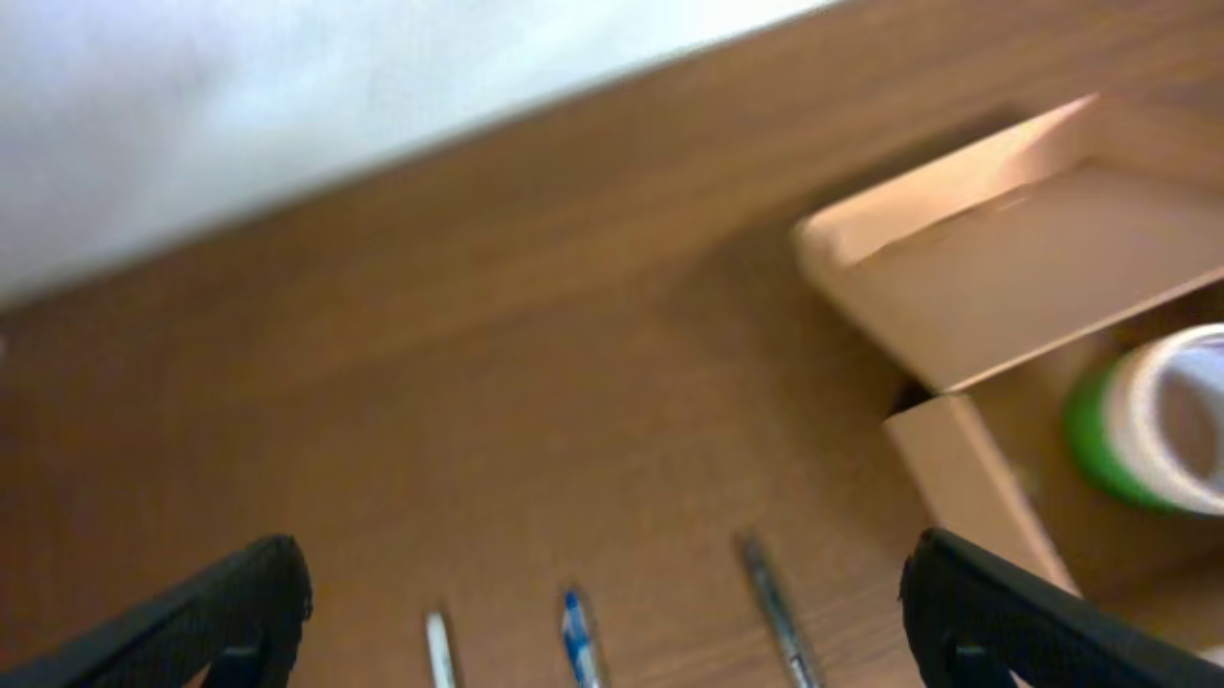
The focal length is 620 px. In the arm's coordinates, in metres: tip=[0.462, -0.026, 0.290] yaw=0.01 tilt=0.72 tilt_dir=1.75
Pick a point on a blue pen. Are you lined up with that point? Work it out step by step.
Blue pen: pixel (576, 631)
Going straight down, the gripper lands at: (683, 518)
Offset right in the image ≈ -0.065 m
Offset up in the image ≈ -0.066 m
Image right, in the arm's axes = (cos(yaw), sin(yaw)) = (cos(0.01), sin(0.01)) = (1.000, 0.010)
Image up, in the arm's axes = (-sin(yaw), cos(yaw)) = (-0.010, 1.000)
Move = offset right × image right + offset up × image up = -0.065 × (1.000, 0.010) + (-0.066) × (-0.010, 1.000) = (-0.064, -0.067) m
Target = tip + move = (0.462, -0.026) + (-0.064, -0.067) = (0.398, -0.093) m
Length of the move = √((-0.064)² + (-0.067)²) = 0.093 m
Lined up (within 0.02 m)? 0.093 ≥ 0.02, so no
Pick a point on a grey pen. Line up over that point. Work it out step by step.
Grey pen: pixel (796, 652)
Going straight down, the gripper lands at: (683, 518)
Offset right in the image ≈ 0.064 m
Offset up in the image ≈ -0.075 m
Image right, in the arm's axes = (cos(yaw), sin(yaw)) = (cos(0.01), sin(0.01)) = (1.000, 0.010)
Image up, in the arm's axes = (-sin(yaw), cos(yaw)) = (-0.010, 1.000)
Move = offset right × image right + offset up × image up = 0.064 × (1.000, 0.010) + (-0.075) × (-0.010, 1.000) = (0.065, -0.074) m
Target = tip + move = (0.462, -0.026) + (0.065, -0.074) = (0.527, -0.100) m
Length of the move = √(0.065² + (-0.074)²) = 0.098 m
Lined up before moving (within 0.02 m)? 0.098 ≥ 0.02, so no
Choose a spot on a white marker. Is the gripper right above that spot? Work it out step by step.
White marker: pixel (435, 623)
Going straight down, the gripper lands at: (683, 518)
Offset right in the image ≈ -0.157 m
Offset up in the image ≈ -0.065 m
Image right, in the arm's axes = (cos(yaw), sin(yaw)) = (cos(0.01), sin(0.01)) = (1.000, 0.010)
Image up, in the arm's axes = (-sin(yaw), cos(yaw)) = (-0.010, 1.000)
Move = offset right × image right + offset up × image up = -0.157 × (1.000, 0.010) + (-0.065) × (-0.010, 1.000) = (-0.156, -0.067) m
Target = tip + move = (0.462, -0.026) + (-0.156, -0.067) = (0.306, -0.093) m
Length of the move = √((-0.156)² + (-0.067)²) = 0.170 m
Lined up (within 0.02 m)? 0.170 ≥ 0.02, so no
